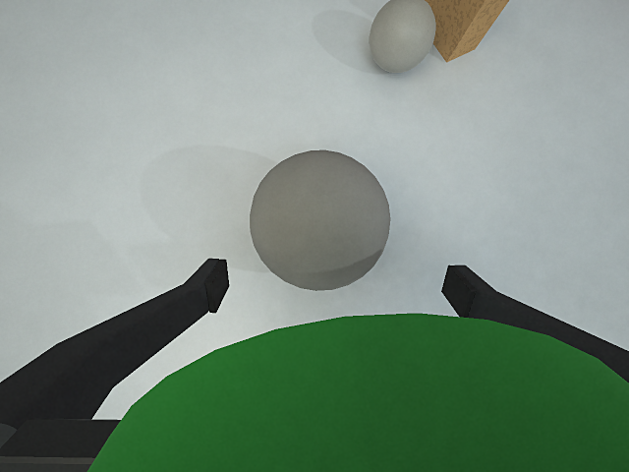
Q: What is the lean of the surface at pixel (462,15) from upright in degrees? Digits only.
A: 0
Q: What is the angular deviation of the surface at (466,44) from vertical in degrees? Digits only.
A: 0
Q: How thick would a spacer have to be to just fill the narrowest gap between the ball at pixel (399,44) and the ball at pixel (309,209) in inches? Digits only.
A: 3
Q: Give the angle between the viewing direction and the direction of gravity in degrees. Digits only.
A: 11
